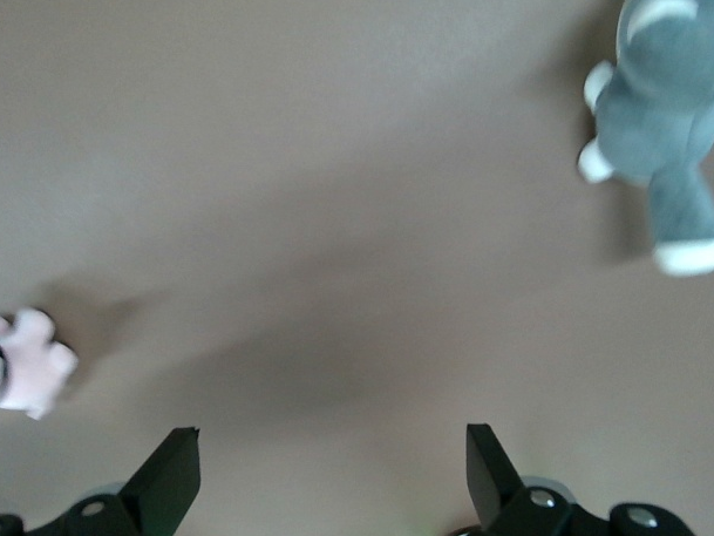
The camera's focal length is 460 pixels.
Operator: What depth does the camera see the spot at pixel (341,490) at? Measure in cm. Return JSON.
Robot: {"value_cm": 65.6}
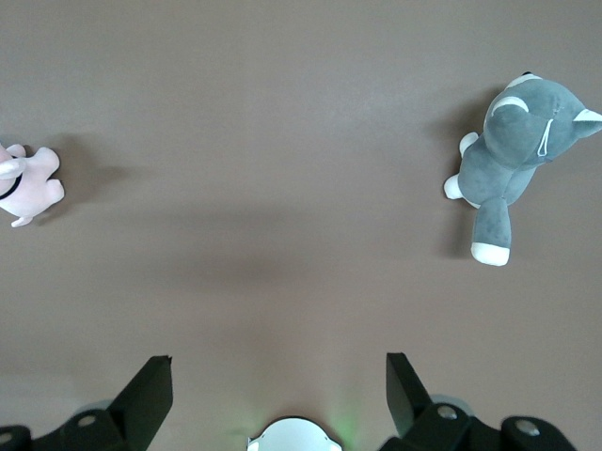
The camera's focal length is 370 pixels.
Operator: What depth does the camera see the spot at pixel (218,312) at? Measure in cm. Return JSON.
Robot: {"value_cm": 68.5}
